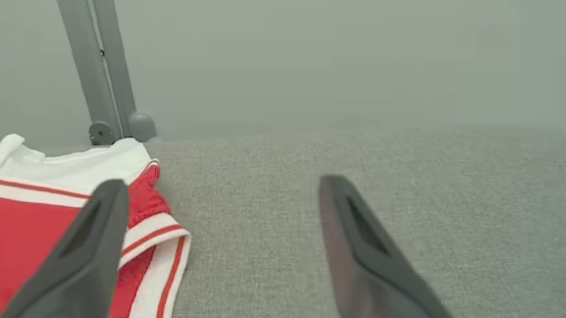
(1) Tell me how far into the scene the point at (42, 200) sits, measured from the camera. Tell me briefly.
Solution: The z-distance from the camera to the point at (42, 200) is 12.4 inches.
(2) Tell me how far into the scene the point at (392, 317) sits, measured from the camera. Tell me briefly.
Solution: The z-distance from the camera to the point at (392, 317) is 3.0 inches.
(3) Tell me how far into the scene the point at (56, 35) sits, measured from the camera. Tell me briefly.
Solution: The z-distance from the camera to the point at (56, 35) is 25.3 inches.
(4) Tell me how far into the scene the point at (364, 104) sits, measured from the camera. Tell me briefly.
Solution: The z-distance from the camera to the point at (364, 104) is 29.4 inches.
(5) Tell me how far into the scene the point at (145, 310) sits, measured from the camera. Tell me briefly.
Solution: The z-distance from the camera to the point at (145, 310) is 9.8 inches.
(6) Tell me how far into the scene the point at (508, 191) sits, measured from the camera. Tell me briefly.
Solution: The z-distance from the camera to the point at (508, 191) is 14.0 inches.
